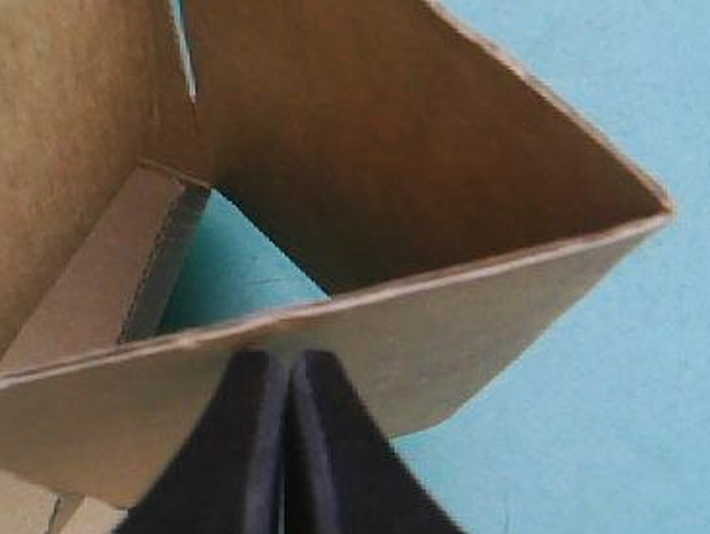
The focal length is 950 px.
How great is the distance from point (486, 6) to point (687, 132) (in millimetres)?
86

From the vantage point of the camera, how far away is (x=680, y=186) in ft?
1.17

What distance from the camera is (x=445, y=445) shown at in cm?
34.0

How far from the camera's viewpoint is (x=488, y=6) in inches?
14.10

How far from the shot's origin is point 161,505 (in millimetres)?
84

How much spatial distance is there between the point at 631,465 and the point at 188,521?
285mm

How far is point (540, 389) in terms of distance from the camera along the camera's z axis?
0.34 m

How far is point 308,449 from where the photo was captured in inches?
3.76

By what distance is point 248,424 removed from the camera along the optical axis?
0.10 meters

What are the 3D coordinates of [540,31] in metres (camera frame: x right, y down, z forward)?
(0.069, -0.088, 0.358)

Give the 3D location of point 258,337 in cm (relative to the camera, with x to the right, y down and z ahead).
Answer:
(-1.3, 1.0, 13.3)

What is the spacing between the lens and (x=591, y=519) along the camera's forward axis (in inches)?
13.38

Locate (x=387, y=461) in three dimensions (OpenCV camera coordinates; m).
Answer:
(0.003, 0.018, 0.094)

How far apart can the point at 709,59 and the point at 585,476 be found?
0.16 meters

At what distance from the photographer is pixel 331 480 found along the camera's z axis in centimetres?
9.0
